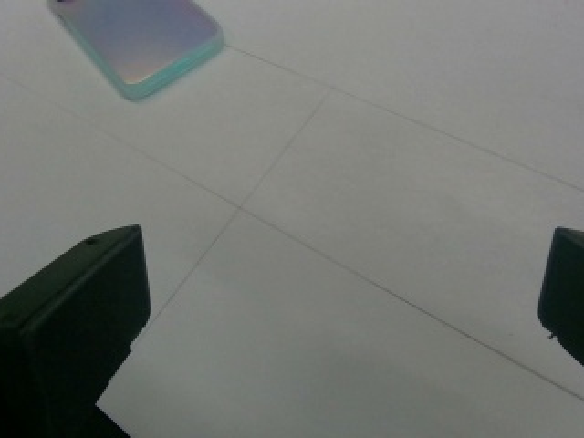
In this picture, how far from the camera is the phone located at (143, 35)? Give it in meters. 0.262 meters.
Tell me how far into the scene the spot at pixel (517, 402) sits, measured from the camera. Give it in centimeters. 15.5 centimeters.
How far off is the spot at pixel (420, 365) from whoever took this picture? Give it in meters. 0.166 meters.
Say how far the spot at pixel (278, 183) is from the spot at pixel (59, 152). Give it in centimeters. 13.5 centimeters.
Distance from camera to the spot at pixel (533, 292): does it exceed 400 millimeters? No.
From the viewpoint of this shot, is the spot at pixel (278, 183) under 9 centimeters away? No.
